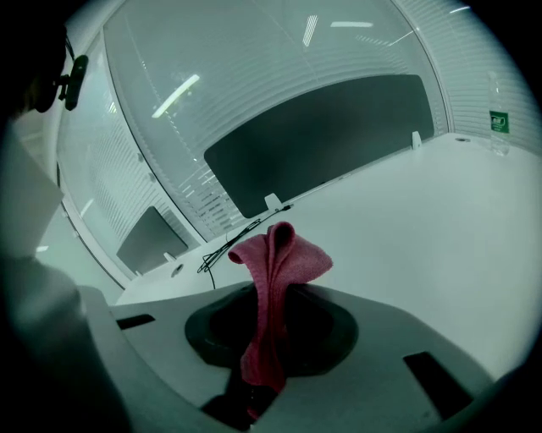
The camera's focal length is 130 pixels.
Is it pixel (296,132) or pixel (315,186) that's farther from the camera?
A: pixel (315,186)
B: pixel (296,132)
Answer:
A: pixel (315,186)
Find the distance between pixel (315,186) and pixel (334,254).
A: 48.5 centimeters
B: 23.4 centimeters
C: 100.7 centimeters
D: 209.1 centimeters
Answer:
B: 23.4 centimeters
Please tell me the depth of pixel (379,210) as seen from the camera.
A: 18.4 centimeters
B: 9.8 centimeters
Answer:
A: 18.4 centimeters
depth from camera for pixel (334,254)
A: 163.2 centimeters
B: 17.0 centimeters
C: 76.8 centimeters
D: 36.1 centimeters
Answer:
B: 17.0 centimeters
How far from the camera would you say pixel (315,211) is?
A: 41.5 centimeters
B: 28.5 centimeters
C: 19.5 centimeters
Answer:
B: 28.5 centimeters
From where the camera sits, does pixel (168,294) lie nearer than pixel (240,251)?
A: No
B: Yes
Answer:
A: No
